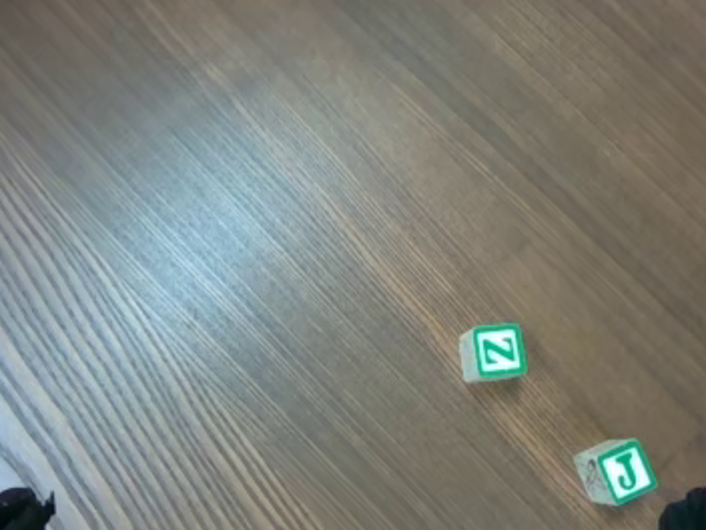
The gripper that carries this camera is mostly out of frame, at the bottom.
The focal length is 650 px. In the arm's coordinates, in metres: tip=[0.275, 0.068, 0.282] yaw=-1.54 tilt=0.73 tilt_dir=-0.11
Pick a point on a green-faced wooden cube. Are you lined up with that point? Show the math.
Green-faced wooden cube: at (494, 354)
Where the gripper would land if it went straight down: (302, 485)
Offset right in the picture: about 0.108 m
Offset up in the picture: about 0.076 m
Picture right, in the arm's axes = (cos(yaw), sin(yaw)) = (cos(-1.54), sin(-1.54)) = (0.031, -1.000)
Picture up, in the arm's axes = (-sin(yaw), cos(yaw)) = (1.000, 0.031)
Move = offset right * picture right + offset up * picture up = 0.108 * (0.031, -1.000) + 0.076 * (1.000, 0.031) = (0.079, -0.106) m
New position = tip + move = (0.275, 0.068) + (0.079, -0.106) = (0.354, -0.038) m
Distance to move = sqrt(0.079^2 + (-0.106)^2) = 0.132 m
Lined up (within 0.02 m)? 0.132 >= 0.02, so no
